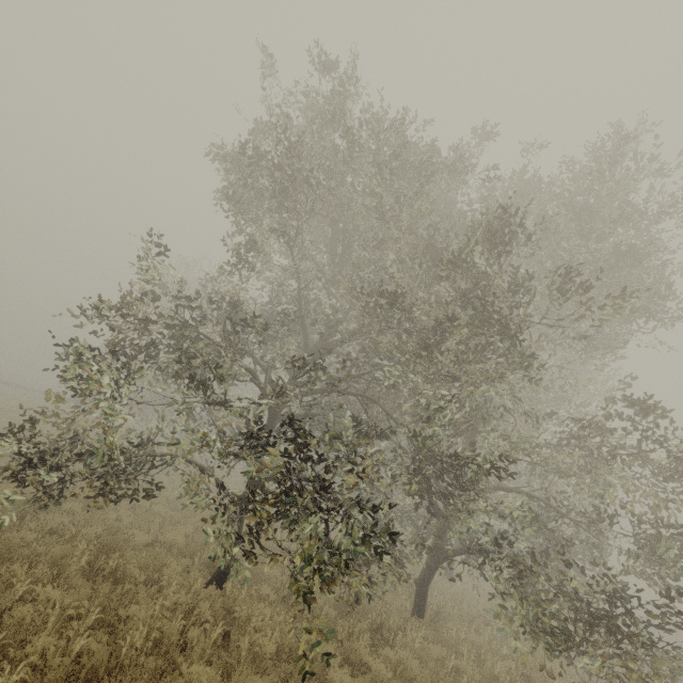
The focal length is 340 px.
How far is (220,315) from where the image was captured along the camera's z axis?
1216 cm

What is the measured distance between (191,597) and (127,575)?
58.6 inches

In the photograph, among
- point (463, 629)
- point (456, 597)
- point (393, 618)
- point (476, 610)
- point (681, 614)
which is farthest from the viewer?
point (456, 597)

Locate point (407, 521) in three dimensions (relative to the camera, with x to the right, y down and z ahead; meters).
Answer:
(2.69, 7.38, 14.01)

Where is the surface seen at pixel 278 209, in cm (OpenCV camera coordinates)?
(-164, -341, 884)

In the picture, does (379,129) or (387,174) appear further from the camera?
(379,129)

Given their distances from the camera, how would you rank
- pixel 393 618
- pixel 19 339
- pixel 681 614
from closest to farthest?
pixel 681 614 → pixel 393 618 → pixel 19 339

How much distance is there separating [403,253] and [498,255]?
2.43 meters

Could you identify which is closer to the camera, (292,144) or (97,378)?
(97,378)

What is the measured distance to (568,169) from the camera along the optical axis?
35.1 ft

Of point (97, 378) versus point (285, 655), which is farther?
point (285, 655)

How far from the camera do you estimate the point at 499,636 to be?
11867mm

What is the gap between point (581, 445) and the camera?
29.6 ft

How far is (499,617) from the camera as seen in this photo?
8125 millimetres

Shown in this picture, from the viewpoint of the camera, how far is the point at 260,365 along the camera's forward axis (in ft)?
34.1

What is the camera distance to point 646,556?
8.84 meters

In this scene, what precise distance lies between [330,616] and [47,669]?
6140mm

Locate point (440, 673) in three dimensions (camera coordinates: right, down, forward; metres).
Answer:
(2.29, 7.72, 7.93)

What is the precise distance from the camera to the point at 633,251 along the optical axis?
9.96 meters

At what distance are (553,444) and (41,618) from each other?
11443 millimetres

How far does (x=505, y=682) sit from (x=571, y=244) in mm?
11576

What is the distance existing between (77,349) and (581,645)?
35.0 feet
